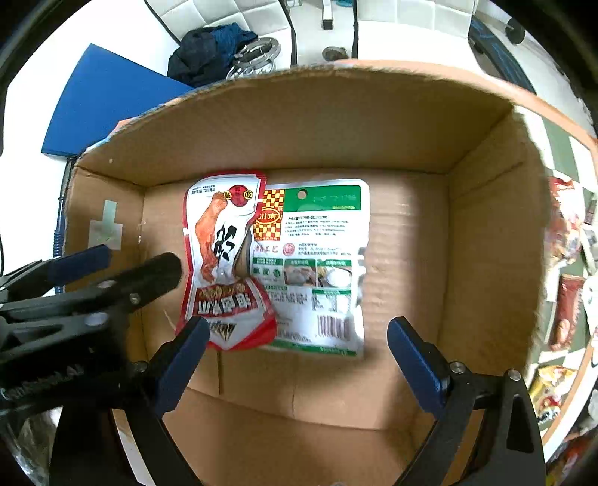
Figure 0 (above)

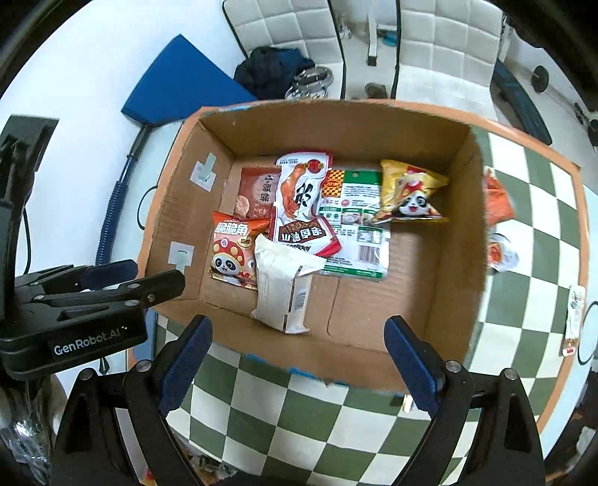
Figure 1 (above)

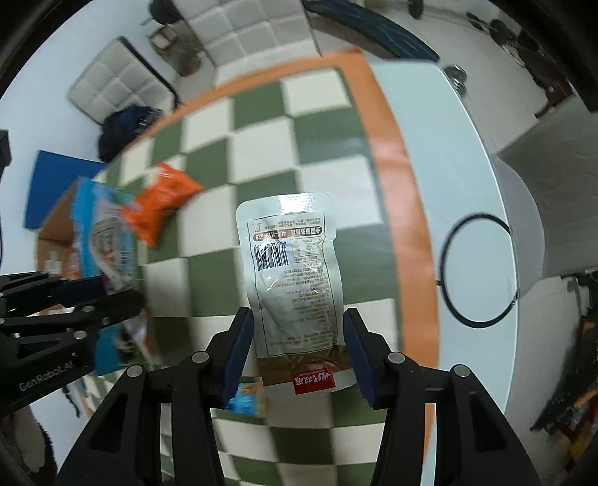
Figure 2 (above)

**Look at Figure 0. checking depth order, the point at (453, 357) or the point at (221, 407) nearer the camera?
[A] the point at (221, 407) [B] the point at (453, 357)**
B

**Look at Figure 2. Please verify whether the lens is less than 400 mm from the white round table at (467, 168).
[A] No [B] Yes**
B

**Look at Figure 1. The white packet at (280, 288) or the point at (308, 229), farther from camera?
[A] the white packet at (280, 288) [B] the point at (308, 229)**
B

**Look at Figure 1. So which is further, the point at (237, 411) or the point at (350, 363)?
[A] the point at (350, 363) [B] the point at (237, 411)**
B

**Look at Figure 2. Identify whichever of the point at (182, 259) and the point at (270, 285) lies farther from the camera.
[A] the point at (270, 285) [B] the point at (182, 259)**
B

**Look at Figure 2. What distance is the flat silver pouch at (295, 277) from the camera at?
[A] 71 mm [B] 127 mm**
B

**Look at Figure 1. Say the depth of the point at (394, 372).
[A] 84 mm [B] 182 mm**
B

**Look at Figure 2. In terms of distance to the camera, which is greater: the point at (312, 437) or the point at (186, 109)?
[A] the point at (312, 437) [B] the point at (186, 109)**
B

